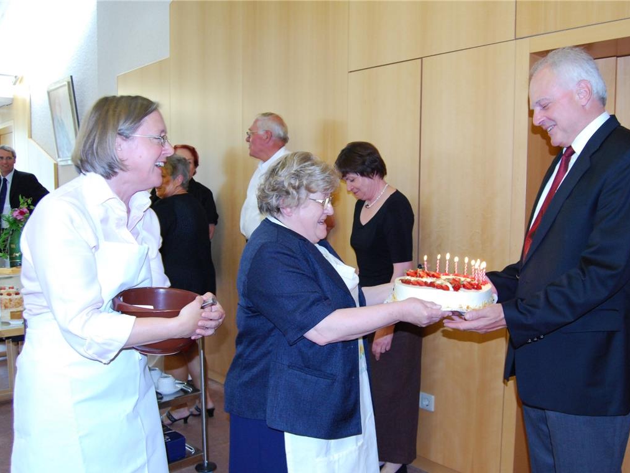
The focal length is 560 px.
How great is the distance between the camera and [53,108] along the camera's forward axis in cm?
847

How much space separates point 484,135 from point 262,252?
1.66m

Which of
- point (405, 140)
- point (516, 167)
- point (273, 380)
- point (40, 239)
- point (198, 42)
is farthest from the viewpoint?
point (198, 42)

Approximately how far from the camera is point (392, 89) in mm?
3255

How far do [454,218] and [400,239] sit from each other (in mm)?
336

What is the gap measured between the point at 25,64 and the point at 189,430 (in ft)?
28.6

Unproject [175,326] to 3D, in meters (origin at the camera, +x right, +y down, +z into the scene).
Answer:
(-0.38, 0.24, 1.50)

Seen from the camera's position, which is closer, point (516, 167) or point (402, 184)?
point (516, 167)

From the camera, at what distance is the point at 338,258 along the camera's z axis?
2.01m

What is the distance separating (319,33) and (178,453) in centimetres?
277

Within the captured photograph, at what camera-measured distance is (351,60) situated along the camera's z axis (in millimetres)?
3495

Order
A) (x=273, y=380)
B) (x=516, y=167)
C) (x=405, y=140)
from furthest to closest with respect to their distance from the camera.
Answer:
(x=405, y=140)
(x=516, y=167)
(x=273, y=380)

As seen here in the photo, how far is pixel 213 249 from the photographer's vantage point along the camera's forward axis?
16.0ft

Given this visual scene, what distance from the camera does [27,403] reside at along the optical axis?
5.02 feet

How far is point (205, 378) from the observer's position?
13.0 ft

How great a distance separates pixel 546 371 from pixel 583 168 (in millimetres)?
672

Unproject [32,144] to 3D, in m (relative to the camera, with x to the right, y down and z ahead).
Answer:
(-4.92, -1.61, 9.70)

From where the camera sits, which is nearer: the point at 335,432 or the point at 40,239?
the point at 40,239

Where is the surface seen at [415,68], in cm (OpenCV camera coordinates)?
(56, -94, 313)

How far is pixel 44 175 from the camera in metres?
9.21

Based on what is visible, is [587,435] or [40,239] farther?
[587,435]

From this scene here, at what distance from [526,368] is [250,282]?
0.99 m

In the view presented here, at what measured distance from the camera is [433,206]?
3.10 metres
